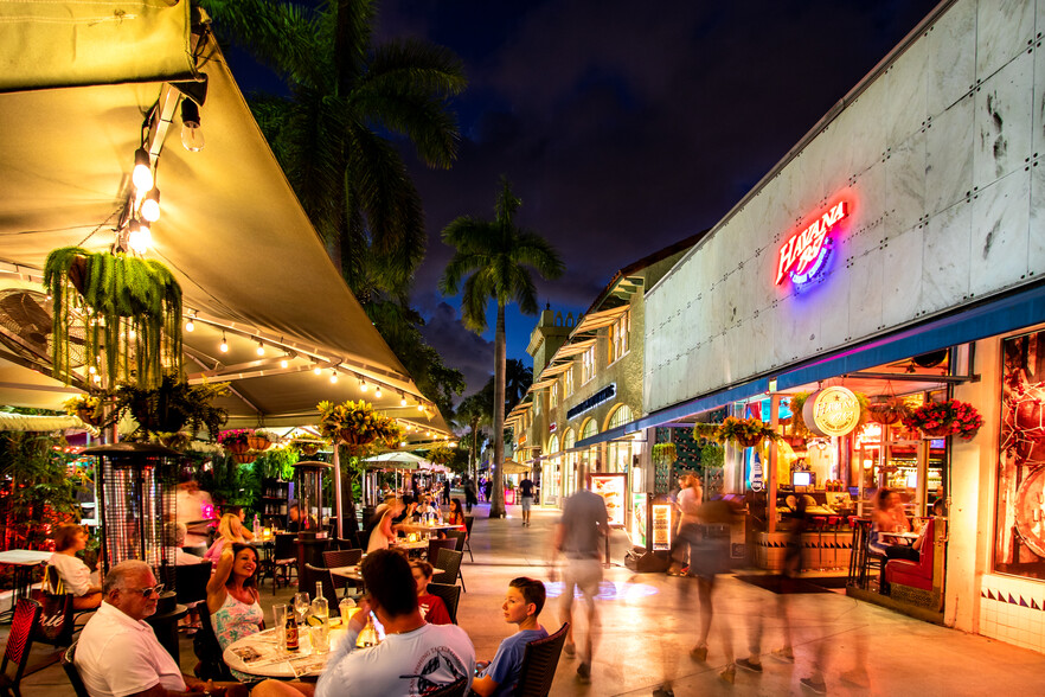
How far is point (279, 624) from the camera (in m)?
4.328
